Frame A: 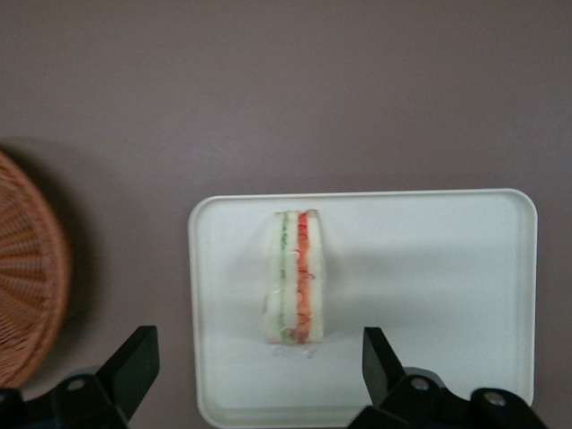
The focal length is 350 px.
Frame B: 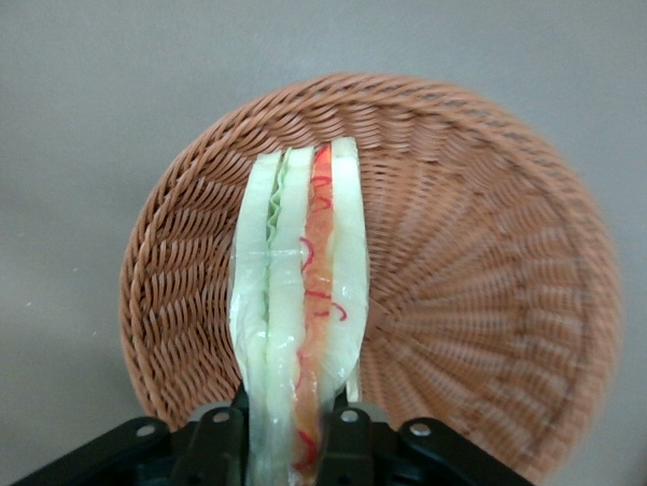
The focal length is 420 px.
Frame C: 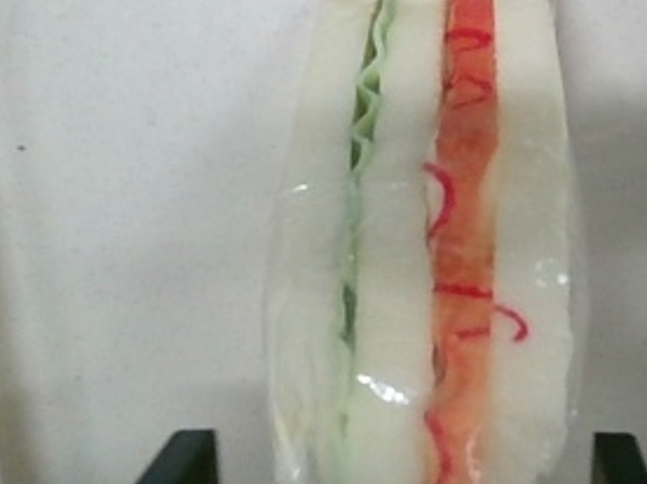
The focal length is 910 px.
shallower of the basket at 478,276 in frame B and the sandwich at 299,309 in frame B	The sandwich.
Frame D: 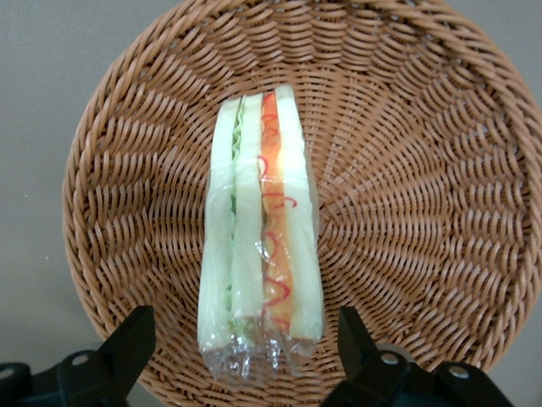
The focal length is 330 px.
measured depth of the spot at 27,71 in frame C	22.0 centimetres.
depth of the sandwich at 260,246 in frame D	14.0 centimetres.
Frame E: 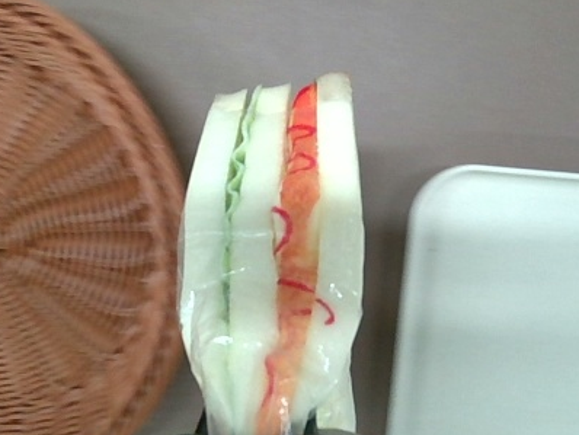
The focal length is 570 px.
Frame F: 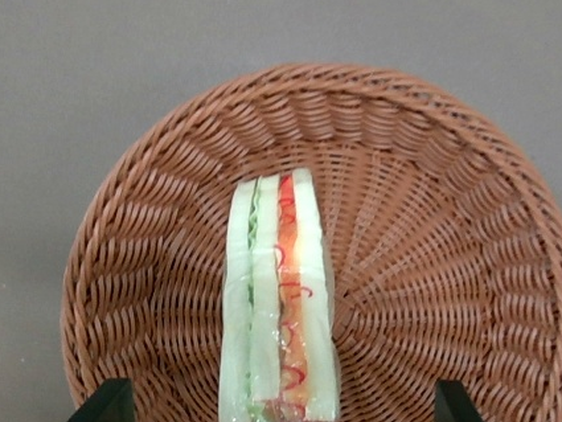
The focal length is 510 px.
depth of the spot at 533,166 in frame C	15.5 centimetres.
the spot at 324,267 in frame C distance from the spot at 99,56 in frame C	9.2 centimetres.
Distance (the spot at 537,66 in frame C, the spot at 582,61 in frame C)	2.8 centimetres.
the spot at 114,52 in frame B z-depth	27.8 centimetres.
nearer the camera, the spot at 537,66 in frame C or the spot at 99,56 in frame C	The spot at 537,66 in frame C.
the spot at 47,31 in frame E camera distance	27.7 centimetres.
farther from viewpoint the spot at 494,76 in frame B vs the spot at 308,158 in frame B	The spot at 494,76 in frame B.
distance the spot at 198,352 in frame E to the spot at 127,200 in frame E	21.0 centimetres.
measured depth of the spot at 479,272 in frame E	32.9 centimetres.
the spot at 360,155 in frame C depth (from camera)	16.5 centimetres.
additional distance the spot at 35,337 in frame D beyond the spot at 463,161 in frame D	5.4 centimetres.
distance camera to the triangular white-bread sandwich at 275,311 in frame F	23.8 centimetres.
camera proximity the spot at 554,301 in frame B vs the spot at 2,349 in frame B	The spot at 554,301 in frame B.
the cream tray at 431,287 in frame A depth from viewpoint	39.1 centimetres.
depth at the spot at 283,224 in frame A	37.7 centimetres.
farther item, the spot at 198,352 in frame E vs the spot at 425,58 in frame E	The spot at 425,58 in frame E.
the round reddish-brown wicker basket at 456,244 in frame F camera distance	31.9 centimetres.
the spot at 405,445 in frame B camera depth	10.6 centimetres.
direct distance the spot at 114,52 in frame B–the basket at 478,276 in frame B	28.2 centimetres.
